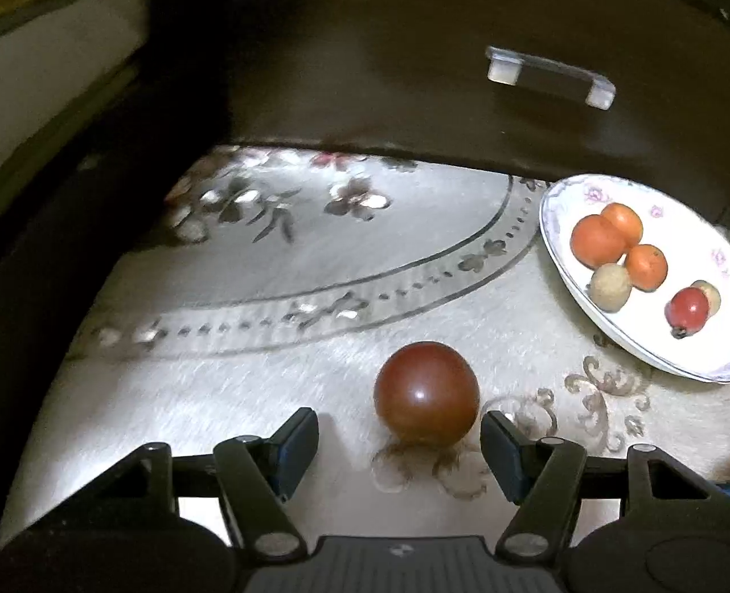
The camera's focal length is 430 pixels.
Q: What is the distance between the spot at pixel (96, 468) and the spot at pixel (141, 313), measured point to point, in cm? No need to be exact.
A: 8 cm
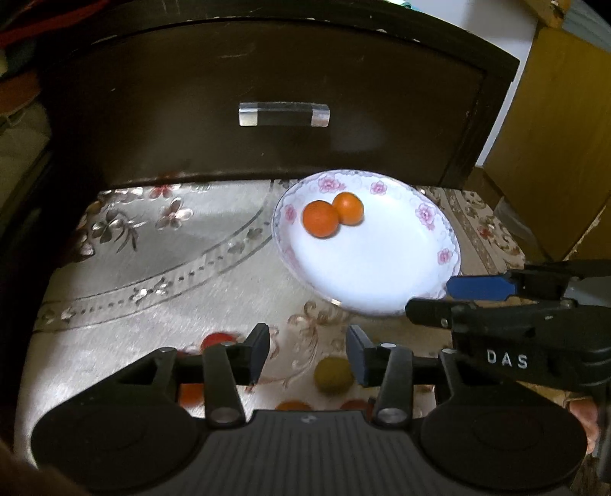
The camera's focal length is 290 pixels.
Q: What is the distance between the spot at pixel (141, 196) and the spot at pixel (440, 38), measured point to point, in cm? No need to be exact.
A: 37 cm
